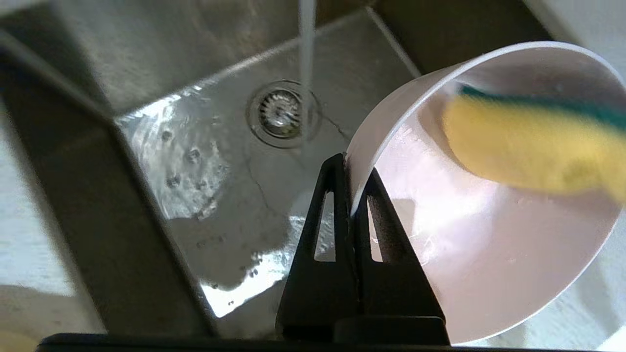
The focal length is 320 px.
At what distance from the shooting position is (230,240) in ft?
1.52

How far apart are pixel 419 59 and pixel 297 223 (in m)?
0.34

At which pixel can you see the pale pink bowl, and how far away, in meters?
(489, 205), 0.190 meters

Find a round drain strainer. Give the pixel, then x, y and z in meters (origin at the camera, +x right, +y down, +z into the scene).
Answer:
(279, 114), at (-0.056, -0.106, 0.518)

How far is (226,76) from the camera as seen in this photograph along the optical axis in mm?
521

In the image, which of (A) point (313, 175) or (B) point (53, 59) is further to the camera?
(A) point (313, 175)

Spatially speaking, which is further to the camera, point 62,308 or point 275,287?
point 275,287

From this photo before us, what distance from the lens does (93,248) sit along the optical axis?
271mm

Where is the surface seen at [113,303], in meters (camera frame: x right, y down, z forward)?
(-0.164, 0.101, 0.257)

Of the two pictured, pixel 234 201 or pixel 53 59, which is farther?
pixel 234 201

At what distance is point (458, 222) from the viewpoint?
7.64 inches

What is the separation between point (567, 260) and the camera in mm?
167

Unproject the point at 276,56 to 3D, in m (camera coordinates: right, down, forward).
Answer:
(-0.064, -0.209, 0.540)

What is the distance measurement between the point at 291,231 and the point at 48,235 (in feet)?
0.96

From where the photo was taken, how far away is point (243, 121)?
508 mm

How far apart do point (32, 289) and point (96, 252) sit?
0.177ft

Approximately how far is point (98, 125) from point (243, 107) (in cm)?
20.4

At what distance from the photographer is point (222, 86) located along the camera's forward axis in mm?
516

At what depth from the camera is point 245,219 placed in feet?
1.55
